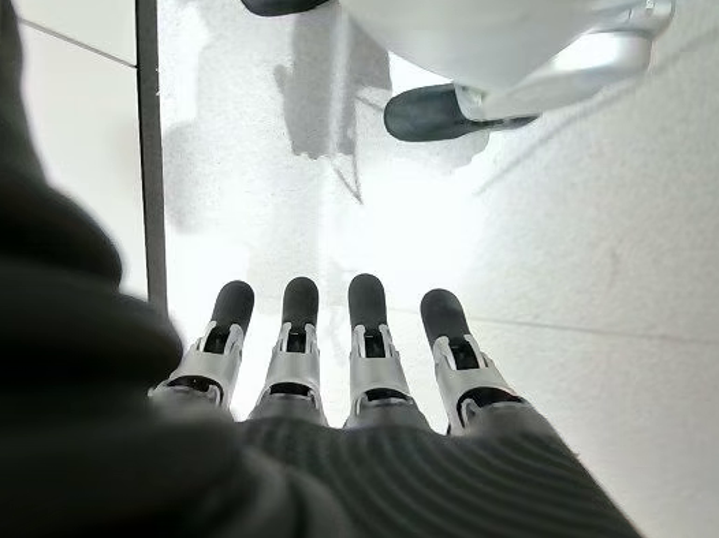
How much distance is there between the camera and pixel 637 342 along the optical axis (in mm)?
614

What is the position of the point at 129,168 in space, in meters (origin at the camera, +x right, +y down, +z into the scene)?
(-0.268, -0.119, 0.446)

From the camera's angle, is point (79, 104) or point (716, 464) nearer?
point (79, 104)

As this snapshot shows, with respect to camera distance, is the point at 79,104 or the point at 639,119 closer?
the point at 79,104

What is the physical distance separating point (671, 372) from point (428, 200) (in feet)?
1.36

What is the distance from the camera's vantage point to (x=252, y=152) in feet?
1.85

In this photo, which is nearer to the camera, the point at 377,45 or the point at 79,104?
the point at 79,104

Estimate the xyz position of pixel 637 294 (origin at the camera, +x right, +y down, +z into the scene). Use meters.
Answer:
(0.363, 0.036, 0.597)

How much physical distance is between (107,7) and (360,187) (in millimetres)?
350

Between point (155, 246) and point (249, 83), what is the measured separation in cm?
26.3

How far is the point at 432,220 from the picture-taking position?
58.5cm

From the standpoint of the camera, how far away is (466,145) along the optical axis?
559mm

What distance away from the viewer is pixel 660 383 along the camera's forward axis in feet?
2.06

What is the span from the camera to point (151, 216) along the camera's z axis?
562 millimetres

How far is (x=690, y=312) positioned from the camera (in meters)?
0.60

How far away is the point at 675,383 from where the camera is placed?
62.6 centimetres

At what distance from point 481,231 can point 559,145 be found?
133 millimetres

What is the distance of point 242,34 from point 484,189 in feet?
1.23

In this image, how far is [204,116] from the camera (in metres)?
0.55

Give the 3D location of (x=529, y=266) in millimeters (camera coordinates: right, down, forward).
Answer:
(227, -1, 596)

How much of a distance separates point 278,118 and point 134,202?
22.3cm
